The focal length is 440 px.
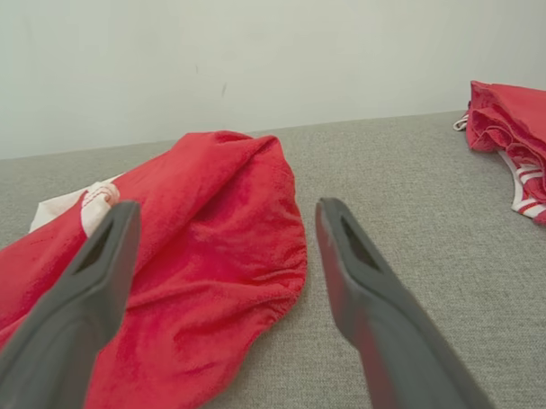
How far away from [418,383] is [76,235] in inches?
7.13

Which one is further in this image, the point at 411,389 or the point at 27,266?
the point at 27,266

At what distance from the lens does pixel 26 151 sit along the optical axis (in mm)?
708

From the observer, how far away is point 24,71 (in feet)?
2.098

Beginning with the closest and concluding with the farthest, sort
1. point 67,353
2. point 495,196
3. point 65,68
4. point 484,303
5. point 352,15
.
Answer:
point 67,353 → point 484,303 → point 495,196 → point 352,15 → point 65,68

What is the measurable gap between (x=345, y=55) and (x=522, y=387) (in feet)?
1.615

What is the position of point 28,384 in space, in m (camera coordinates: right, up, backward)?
(-0.035, -0.026, -0.060)

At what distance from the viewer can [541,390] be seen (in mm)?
190

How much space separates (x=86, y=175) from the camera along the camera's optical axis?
41.1 centimetres

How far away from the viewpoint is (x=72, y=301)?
7.6 cm

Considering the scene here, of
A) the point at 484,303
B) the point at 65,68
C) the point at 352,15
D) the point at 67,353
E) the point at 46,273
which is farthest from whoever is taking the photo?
the point at 65,68

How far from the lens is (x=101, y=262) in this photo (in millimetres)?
86

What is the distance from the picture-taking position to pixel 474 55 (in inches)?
23.04

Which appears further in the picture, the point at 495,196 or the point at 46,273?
the point at 495,196

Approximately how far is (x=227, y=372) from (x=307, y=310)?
0.198 feet

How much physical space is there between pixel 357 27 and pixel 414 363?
0.575 metres

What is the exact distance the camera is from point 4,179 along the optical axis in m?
0.434

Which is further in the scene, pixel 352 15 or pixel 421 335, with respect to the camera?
pixel 352 15

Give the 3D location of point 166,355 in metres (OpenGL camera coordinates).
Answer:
(-0.047, -0.066, -0.192)

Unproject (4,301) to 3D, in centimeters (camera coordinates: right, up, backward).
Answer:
(-13.1, -4.7, -20.5)

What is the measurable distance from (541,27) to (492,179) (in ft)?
1.203

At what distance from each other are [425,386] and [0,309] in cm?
20.9

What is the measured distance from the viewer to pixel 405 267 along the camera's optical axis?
0.253 metres
